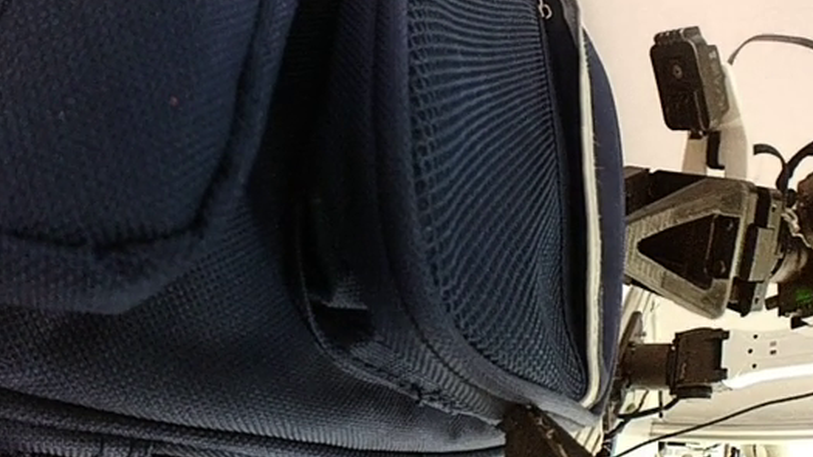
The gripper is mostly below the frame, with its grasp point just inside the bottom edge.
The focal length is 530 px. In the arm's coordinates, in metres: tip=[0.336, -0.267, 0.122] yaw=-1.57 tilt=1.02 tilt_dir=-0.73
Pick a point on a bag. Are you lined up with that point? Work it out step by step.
Bag: at (236, 135)
Spot straight below the gripper: (332, 435)
Error right in the picture: about -0.031 m
Error up in the picture: about 0.051 m
Picture right, in the arm's axes = (cos(yaw), sin(yaw)) = (cos(-1.57), sin(-1.57)) = (0.001, -1.000)
Picture up, in the arm's axes = (-sin(yaw), cos(yaw)) = (1.000, 0.001)
Move = error right * picture right + error up * picture up = -0.031 * (0.001, -1.000) + 0.051 * (1.000, 0.001) = (0.051, 0.031) m
Goal = tip + move = (0.336, -0.267) + (0.051, 0.031) = (0.387, -0.236) m
Distance to move = sqrt(0.051^2 + 0.031^2) = 0.060 m
Lined up (within 0.02 m)? 0.060 >= 0.02, so no
